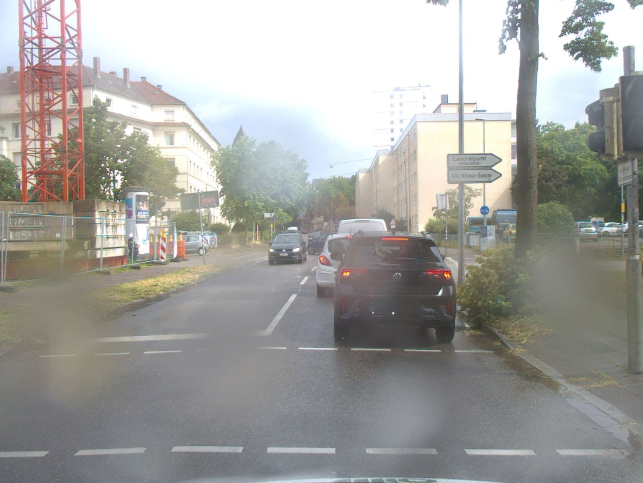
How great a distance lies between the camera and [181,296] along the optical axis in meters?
17.5

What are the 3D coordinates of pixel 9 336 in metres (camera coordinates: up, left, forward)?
(-1.34, 4.64, 9.88)

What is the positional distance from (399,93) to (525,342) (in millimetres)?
9093

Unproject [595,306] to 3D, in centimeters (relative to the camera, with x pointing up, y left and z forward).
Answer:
(-112, -492, 1146)

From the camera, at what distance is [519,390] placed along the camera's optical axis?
34.1ft

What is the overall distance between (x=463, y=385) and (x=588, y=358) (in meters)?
1.76

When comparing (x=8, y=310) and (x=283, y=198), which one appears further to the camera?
(x=283, y=198)

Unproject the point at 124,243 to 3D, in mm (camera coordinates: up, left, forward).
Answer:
(-92, 9683, 32481)

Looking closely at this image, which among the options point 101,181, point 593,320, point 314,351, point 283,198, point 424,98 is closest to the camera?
point 314,351

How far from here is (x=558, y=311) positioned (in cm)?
1026

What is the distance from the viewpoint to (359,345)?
8.93 metres

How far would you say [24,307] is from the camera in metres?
13.0

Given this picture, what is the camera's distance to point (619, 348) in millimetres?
7826

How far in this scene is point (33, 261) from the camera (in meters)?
30.2

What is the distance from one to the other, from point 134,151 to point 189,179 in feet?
130

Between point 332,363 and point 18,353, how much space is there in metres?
4.45

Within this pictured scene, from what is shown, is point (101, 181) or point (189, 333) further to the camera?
point (101, 181)

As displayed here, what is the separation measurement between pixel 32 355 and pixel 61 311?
349 cm

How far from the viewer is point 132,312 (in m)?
14.2

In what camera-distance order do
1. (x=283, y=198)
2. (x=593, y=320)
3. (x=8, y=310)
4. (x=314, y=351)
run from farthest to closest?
(x=283, y=198), (x=8, y=310), (x=593, y=320), (x=314, y=351)

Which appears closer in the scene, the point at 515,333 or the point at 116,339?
the point at 515,333

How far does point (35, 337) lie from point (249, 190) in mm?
56079

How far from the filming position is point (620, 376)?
6525 millimetres
